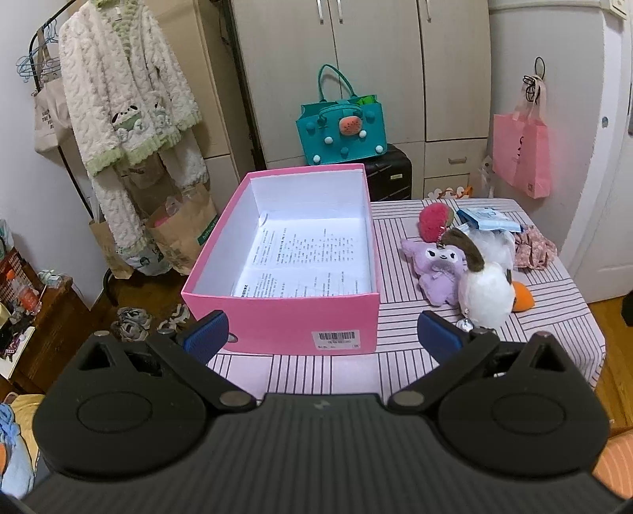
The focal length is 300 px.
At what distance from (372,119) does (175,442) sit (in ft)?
3.441

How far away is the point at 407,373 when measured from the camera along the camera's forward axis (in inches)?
11.95

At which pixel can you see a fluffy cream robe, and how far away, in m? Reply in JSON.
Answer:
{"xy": [126, 99], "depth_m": 0.727}

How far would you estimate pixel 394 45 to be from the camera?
94.3cm

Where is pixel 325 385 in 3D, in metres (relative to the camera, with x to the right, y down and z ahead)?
(0.006, 0.159, 0.307)

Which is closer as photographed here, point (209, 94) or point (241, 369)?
point (241, 369)

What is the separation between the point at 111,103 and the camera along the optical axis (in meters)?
0.682

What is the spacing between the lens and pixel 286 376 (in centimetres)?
32.1

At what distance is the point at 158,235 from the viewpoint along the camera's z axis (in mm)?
1086

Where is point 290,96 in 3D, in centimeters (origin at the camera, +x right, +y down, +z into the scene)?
(-11.3, -57.8, 105.3)

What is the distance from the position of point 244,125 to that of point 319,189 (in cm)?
104.0

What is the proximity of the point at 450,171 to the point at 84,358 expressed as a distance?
4.885 ft

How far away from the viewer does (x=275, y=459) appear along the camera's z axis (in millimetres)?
42

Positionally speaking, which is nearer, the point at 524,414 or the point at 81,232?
the point at 524,414

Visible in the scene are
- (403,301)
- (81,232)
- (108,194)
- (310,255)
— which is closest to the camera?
(403,301)

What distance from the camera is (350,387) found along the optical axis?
30.1cm

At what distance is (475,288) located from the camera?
0.303m

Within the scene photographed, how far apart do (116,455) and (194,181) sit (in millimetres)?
1364
